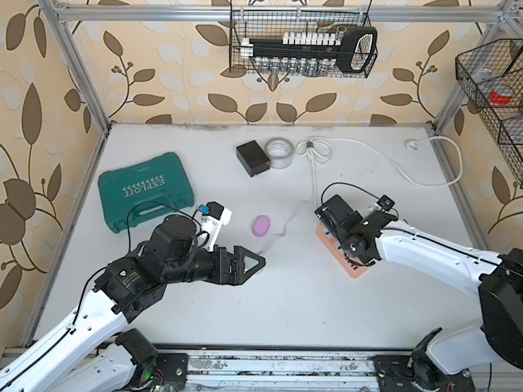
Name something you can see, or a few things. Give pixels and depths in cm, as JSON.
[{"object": "clear tape roll", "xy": [280, 151], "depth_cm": 114.8}, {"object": "black box", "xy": [256, 161], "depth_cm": 107.9}]
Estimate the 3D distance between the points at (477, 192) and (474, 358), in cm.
65.1
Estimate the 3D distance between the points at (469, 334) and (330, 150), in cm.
68.5
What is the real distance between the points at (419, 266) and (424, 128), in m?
0.807
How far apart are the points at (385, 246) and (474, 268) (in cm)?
14.0
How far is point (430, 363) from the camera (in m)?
0.642
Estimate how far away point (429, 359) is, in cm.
64.2
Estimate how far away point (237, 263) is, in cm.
61.1
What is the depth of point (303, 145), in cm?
114.8
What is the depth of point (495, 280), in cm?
44.5
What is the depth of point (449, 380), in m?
0.686
